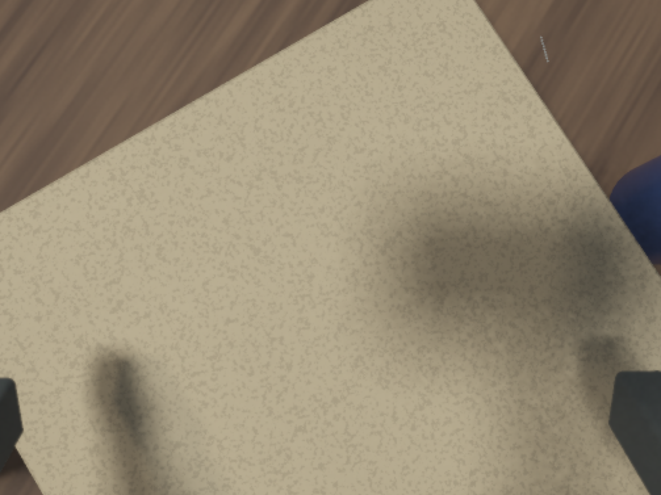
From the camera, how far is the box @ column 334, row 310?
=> 7.6 inches
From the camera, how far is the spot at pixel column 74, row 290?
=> 7.5 inches
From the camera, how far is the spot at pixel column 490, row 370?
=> 7.6 inches
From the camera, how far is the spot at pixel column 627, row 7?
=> 9.5 inches
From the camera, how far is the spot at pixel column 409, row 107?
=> 7.9 inches
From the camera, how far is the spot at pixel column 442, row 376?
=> 7.6 inches
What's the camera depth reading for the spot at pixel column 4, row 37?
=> 9.0 inches
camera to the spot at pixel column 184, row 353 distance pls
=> 7.5 inches
